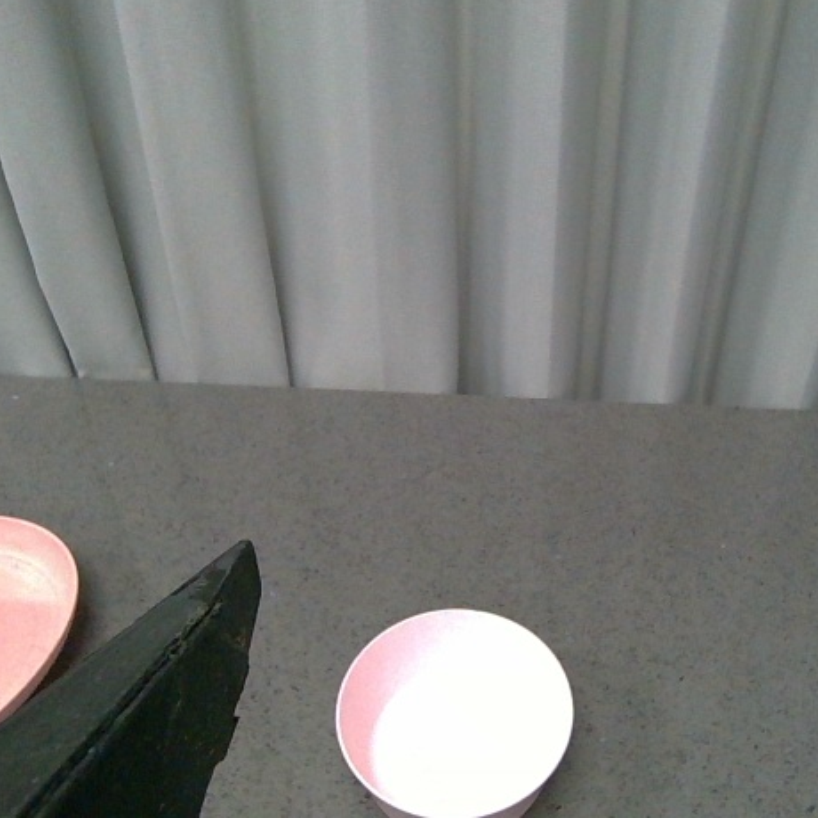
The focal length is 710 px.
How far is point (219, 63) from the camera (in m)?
0.574
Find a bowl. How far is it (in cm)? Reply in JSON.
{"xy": [454, 713], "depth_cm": 40.7}
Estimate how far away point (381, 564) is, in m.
0.514
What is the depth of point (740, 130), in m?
0.617
